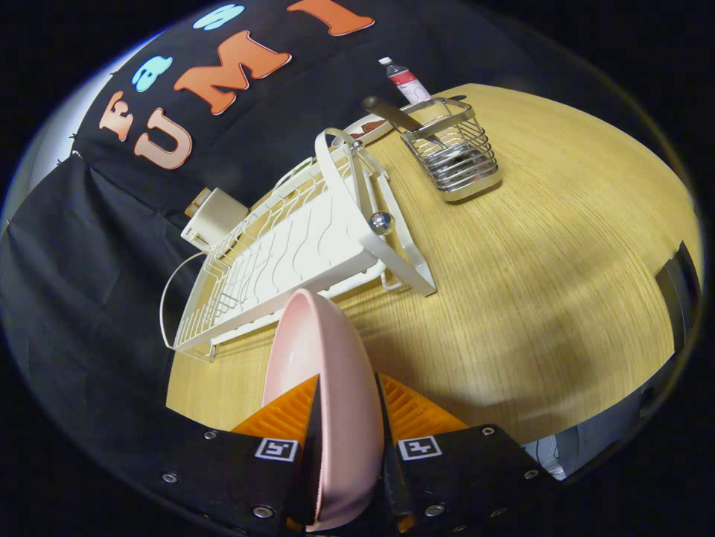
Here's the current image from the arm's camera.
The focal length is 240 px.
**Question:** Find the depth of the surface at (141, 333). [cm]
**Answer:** 69.5 centimetres

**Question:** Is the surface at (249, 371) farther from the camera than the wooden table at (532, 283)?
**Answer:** yes

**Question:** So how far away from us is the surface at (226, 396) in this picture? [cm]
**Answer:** 30.4 centimetres

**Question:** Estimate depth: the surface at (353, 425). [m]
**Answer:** 0.072 metres

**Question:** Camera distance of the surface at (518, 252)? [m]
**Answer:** 0.166 metres

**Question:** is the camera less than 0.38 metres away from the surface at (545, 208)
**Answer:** yes

